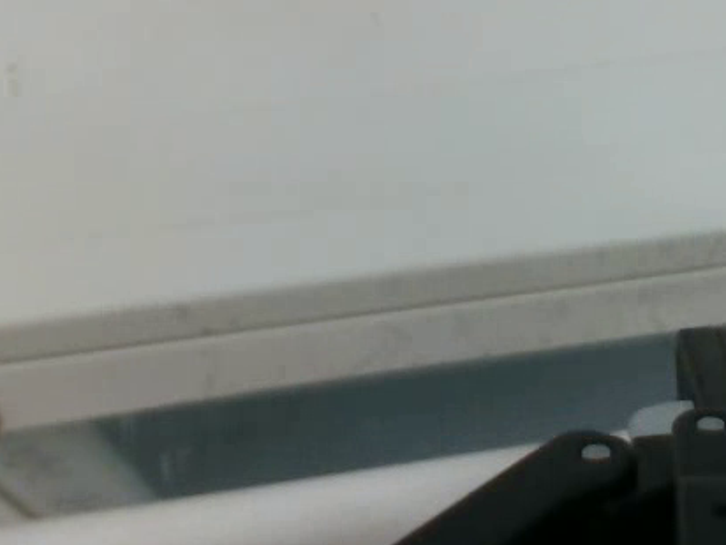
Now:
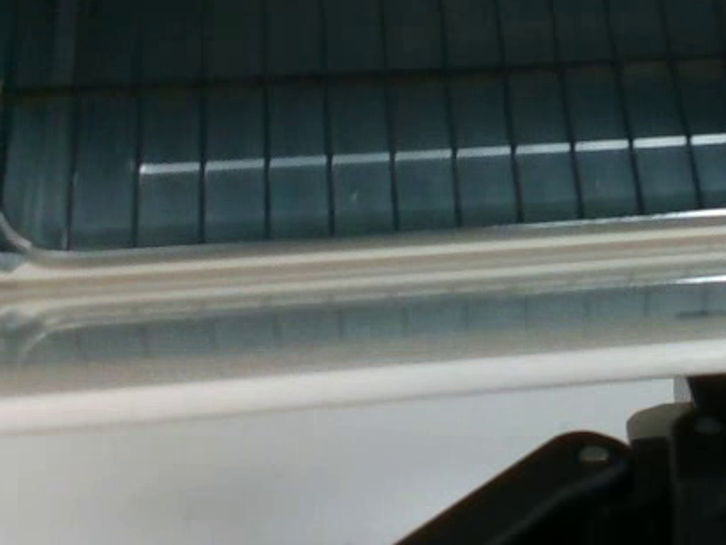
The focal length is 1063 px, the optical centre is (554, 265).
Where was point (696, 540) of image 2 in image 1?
on the gripper
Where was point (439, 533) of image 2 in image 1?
on the gripper
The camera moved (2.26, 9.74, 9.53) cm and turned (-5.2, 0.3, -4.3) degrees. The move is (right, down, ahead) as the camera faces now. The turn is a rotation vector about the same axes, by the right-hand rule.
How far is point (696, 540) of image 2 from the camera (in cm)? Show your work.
Match in image 1: it moves with the camera, so can't triangulate
Depth by eye ≈ 11.4 cm
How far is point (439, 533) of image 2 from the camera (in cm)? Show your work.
Match in image 1: it moves with the camera, so can't triangulate
Depth by eye ≈ 12.3 cm
